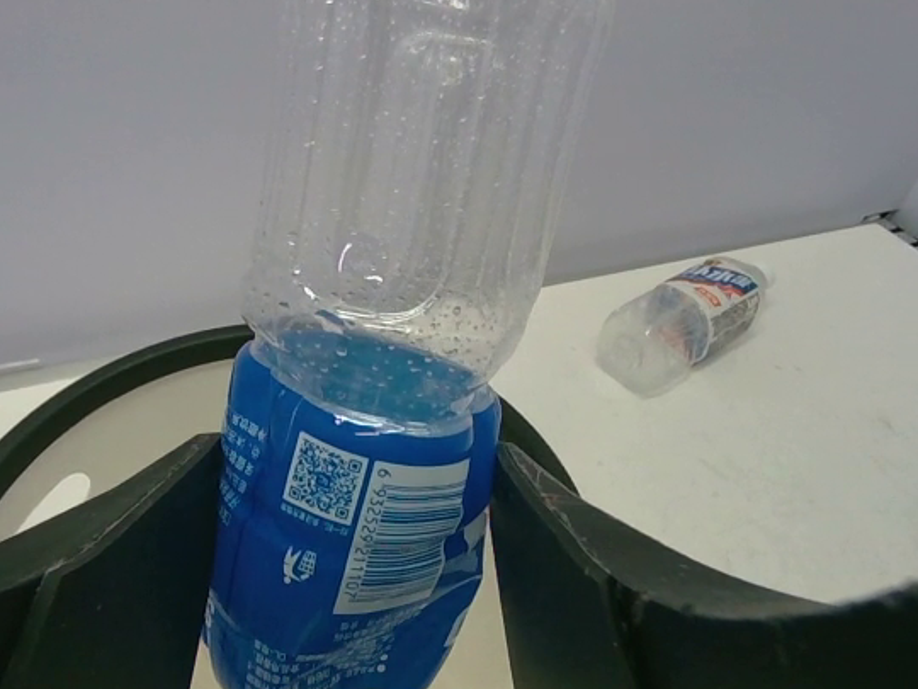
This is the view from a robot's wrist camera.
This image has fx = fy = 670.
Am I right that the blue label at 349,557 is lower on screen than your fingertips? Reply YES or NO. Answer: YES
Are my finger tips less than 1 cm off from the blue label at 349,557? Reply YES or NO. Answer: NO
